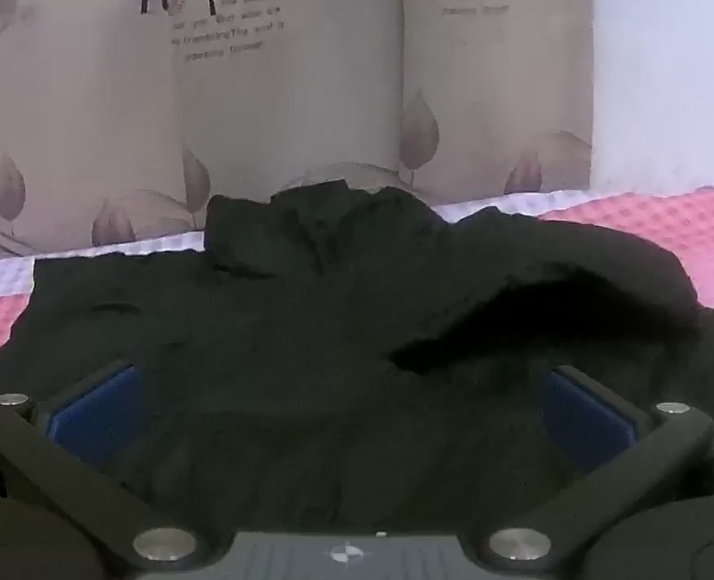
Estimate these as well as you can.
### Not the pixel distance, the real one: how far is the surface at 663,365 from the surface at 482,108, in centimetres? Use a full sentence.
The surface at 663,365 and the surface at 482,108 sit about 38.4 cm from each other.

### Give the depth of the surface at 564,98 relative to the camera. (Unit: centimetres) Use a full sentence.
The distance from the camera to the surface at 564,98 comes out to 65.4 cm.

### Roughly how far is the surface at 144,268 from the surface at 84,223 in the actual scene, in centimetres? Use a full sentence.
As the crow flies, the surface at 144,268 to the surface at 84,223 is 21.5 cm.

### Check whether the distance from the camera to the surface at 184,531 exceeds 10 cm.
no

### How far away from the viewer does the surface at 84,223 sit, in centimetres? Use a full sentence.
In camera coordinates, the surface at 84,223 has a depth of 69.3 cm.

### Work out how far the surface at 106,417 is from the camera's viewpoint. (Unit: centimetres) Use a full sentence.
In camera coordinates, the surface at 106,417 has a depth of 11.5 cm.

